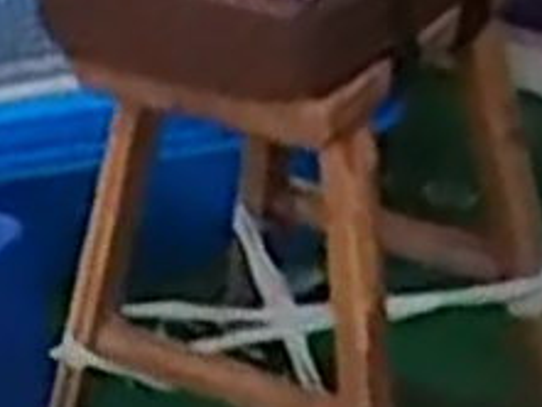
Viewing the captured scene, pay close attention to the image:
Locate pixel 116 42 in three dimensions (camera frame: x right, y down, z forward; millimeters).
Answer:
(-112, -117, 1316)

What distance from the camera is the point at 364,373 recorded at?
4.562 ft

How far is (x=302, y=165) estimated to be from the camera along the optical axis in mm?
1655

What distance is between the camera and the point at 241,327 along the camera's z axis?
1.60m

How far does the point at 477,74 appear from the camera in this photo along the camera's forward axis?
1.57m

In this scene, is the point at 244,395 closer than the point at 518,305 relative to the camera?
Yes

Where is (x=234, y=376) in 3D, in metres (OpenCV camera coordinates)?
(-0.029, 0.137, 1.440)

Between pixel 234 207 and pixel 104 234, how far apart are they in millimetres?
248

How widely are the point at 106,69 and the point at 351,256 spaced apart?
0.754 feet

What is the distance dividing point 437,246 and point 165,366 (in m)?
0.32

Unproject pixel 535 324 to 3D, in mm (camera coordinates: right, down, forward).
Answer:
(234, 108, 1647)

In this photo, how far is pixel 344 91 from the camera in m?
1.25

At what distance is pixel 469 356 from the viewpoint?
5.624ft

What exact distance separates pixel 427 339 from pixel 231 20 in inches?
22.17

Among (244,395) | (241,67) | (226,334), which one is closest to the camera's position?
(241,67)

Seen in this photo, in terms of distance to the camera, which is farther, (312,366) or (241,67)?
(312,366)

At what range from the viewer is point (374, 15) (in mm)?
1333

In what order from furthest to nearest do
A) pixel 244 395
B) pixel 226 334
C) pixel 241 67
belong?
1. pixel 226 334
2. pixel 244 395
3. pixel 241 67

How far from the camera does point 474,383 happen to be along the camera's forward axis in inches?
67.34

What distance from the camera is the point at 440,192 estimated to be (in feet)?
6.74

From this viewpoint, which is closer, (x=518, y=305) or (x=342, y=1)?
(x=342, y=1)

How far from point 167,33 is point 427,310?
0.53 m

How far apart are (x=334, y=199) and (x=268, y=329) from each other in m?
0.24
